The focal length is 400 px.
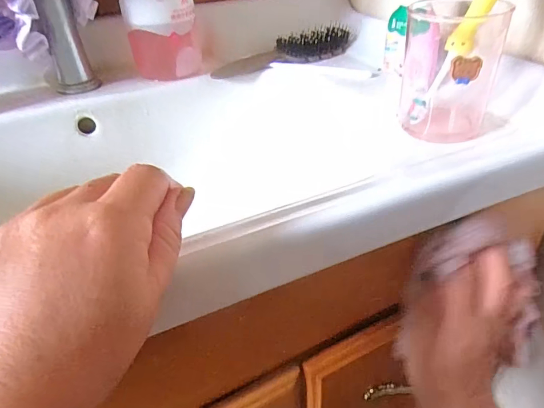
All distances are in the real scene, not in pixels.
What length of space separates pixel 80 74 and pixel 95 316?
0.436 meters

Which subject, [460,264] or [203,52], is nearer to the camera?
[460,264]

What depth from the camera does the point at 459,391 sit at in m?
0.289

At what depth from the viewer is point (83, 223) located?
154mm

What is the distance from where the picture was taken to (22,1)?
39.9 cm

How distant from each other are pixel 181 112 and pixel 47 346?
41.2 cm

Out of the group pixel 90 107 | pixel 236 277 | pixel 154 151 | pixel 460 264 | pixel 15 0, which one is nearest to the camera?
pixel 236 277

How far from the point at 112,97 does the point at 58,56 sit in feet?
0.255

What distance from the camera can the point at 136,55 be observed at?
50.0 centimetres

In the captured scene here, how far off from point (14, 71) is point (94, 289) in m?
0.457

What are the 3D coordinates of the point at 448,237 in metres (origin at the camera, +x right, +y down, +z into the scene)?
(0.126, 0.024, 0.280)

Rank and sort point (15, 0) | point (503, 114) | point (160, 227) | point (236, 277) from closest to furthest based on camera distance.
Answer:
point (160, 227) < point (236, 277) < point (503, 114) < point (15, 0)

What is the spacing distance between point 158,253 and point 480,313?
236 millimetres

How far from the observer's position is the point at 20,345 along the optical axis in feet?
0.440

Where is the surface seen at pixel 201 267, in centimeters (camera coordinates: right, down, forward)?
(-3.4, 3.1, 19.6)

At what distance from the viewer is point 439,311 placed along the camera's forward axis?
29.3 centimetres

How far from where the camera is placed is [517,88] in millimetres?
363

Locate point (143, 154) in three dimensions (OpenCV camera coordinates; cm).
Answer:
(-16.6, -6.5, 52.2)

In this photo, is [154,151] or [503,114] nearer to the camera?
[503,114]

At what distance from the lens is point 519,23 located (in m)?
0.374

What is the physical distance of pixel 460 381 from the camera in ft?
0.945

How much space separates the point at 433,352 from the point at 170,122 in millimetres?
395

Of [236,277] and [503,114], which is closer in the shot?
[236,277]
